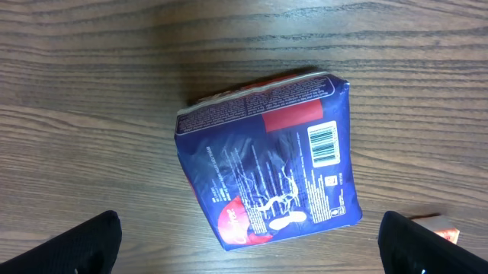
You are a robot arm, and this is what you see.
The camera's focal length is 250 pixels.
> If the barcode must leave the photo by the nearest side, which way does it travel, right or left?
right
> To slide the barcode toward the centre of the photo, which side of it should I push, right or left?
right
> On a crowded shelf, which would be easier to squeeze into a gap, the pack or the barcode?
the barcode
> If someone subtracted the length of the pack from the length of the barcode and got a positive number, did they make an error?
yes
